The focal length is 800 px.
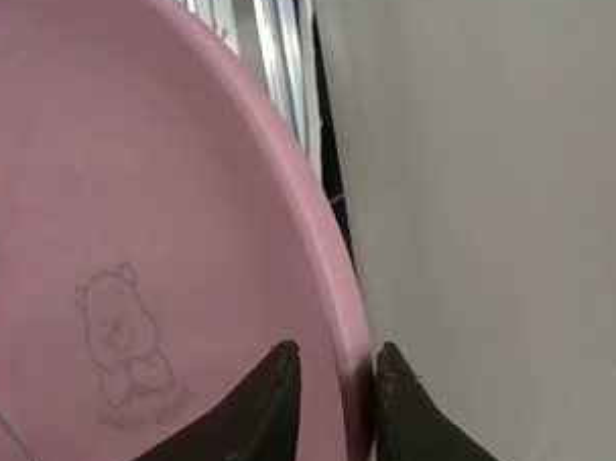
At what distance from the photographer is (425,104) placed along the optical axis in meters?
0.402

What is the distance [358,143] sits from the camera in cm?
44.3

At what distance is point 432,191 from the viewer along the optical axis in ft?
1.340

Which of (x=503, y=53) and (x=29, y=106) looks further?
(x=503, y=53)

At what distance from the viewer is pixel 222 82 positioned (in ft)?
0.485

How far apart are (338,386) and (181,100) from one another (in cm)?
7.1

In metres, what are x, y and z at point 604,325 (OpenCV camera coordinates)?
(0.131, 0.042, 0.341)

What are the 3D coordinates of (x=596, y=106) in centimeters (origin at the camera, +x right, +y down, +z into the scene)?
(12.1, -5.2, 32.9)

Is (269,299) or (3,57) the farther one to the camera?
(3,57)

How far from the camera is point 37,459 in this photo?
0.789 ft

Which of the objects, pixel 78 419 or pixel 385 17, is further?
pixel 385 17

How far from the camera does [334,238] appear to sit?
0.140 metres

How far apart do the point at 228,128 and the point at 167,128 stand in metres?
0.026

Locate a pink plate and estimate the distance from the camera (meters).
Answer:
(64, 183), 0.213 meters

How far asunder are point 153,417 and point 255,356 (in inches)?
1.87

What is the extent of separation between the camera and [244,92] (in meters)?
0.146

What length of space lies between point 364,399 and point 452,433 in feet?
0.133

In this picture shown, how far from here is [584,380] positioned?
0.353m
